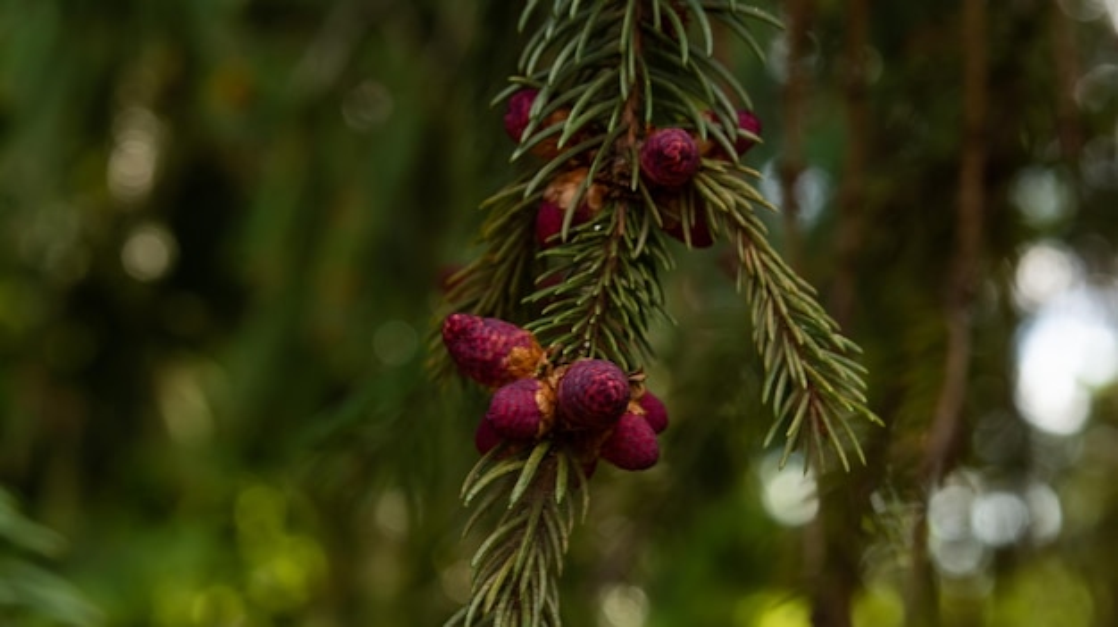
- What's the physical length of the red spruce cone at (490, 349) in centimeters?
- roughly 2.0 cm
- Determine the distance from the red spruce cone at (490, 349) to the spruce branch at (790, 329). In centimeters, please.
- roughly 6.0 cm
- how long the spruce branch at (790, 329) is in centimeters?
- roughly 6.6 cm
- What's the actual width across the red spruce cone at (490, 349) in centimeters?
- roughly 1.3 cm
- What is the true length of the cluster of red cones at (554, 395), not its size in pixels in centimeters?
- roughly 4.6 cm
